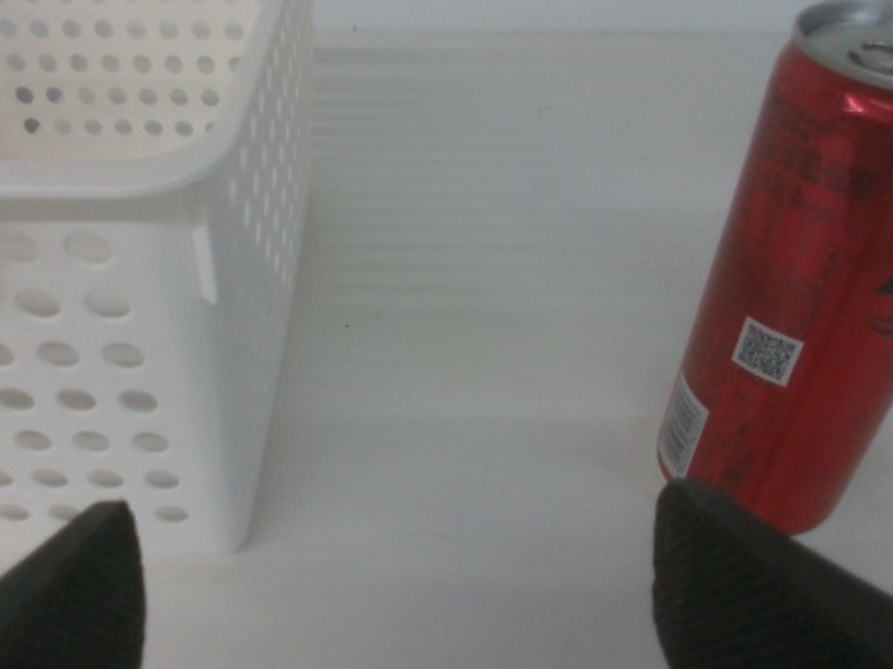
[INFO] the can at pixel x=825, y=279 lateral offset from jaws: 10.4 cm right
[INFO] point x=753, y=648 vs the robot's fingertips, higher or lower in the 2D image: lower
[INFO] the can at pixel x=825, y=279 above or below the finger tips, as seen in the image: above
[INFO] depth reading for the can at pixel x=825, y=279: 20.6 cm
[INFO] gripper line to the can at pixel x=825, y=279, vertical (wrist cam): 1.1 cm up
